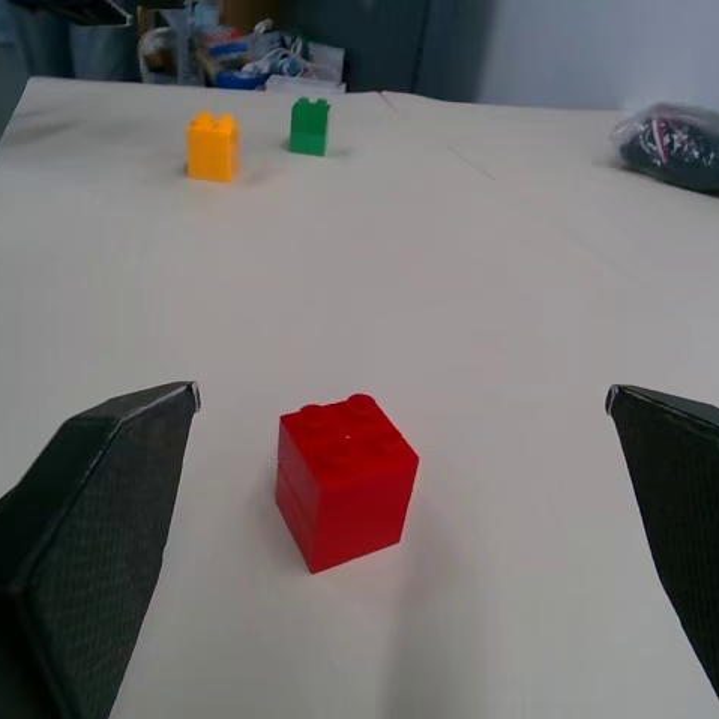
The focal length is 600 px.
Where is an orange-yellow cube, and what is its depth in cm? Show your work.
Pixel: (213, 135)
Edges: (213, 116), (213, 179)
Apparent span = 179 - 116 = 63 px
True span ~ 4.3 cm
Distance = focal length * true span / apparent span = 600 * 4.3 / 63 = 41.0 cm
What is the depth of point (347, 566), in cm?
17.8
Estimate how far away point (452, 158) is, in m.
0.565
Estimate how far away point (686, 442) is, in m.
0.079
